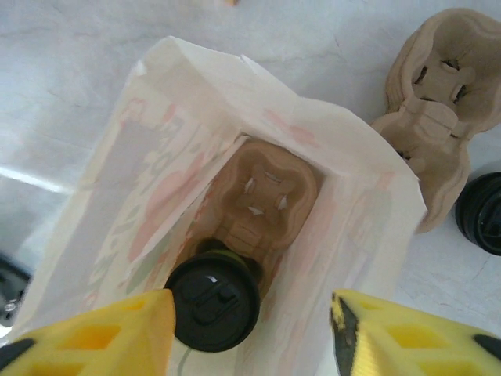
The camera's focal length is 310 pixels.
Q: Which side of the loose black lid, right or left, should a spoon go if it must sit between the loose black lid and the takeout coffee in the picture?
A: left
Q: Which way does the loose black lid slide in the picture if it's pulled toward the brown cardboard carrier, left or right?
A: left
Q: Would shoving the white paper bag @ column 356, row 235 rightward bring it closer to the middle of the picture?
A: no
Q: If someone viewed this photo upside down, would the takeout coffee look lower than the loose black lid to them?
A: no
Q: Scanning this photo from top to bottom, which of the brown cardboard carrier or the takeout coffee do you reach last?
A: the takeout coffee
